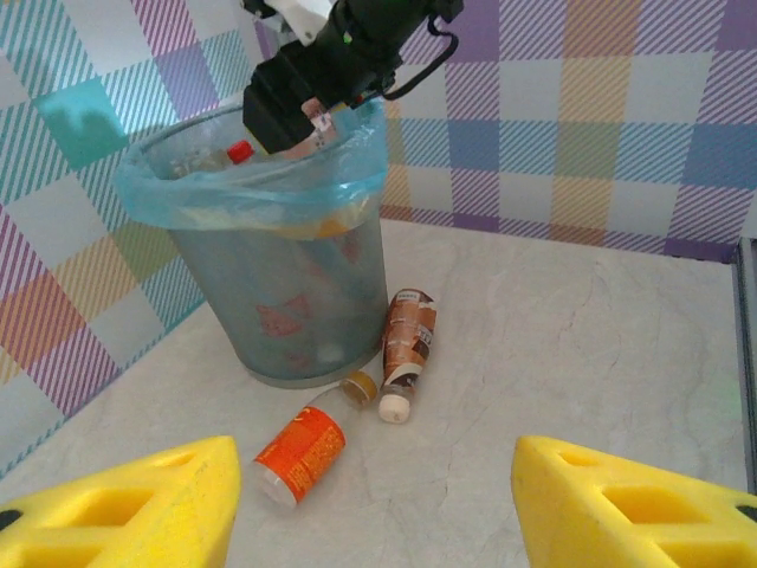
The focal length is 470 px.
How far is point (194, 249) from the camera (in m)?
0.43
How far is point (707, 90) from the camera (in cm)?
58.4
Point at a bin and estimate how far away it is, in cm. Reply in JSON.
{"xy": [275, 233], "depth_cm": 41.0}
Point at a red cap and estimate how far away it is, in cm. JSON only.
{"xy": [240, 153], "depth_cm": 57.4}
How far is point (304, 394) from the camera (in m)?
0.56
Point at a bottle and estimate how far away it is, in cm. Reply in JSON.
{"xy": [411, 320], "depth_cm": 54.7}
